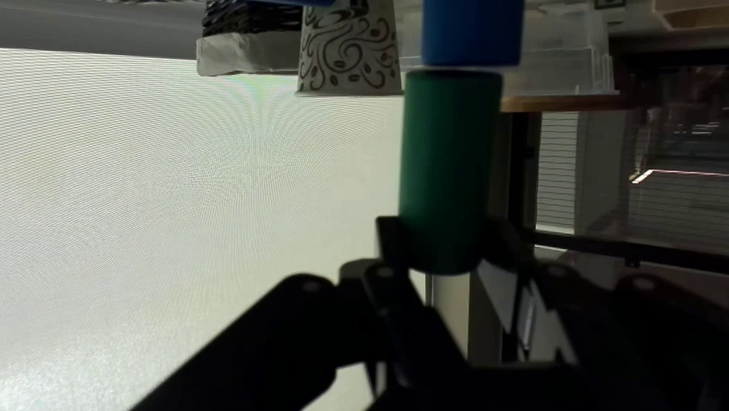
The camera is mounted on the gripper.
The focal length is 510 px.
Input: Which is the more faraway one, the spot at pixel (147, 135) or the green block @ (450, 152)?
Output: I'd go with the spot at pixel (147, 135).
Input: Could you check if the spot at pixel (243, 189) is closer to the camera than 1000 mm? (yes/no)
Output: Yes.
Input: Does the spot at pixel (623, 343) appear closer to the camera than the spot at pixel (139, 94) in this picture? (yes/no)
Output: Yes.
